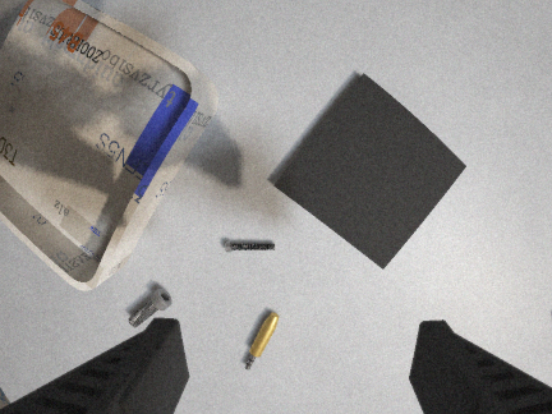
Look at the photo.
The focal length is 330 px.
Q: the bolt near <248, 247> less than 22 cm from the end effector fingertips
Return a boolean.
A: True
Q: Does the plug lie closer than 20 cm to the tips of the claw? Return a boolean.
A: True
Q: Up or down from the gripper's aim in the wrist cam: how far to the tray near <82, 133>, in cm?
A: 7.2 cm up.
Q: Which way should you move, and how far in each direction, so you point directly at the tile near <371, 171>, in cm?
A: 3.6 cm right, 4.2 cm up.
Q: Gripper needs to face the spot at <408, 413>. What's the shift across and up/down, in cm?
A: 8.0 cm right, 12.8 cm down.
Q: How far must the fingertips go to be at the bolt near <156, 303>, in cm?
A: Around 12.2 cm.
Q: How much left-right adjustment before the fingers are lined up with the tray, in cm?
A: 12.7 cm left.
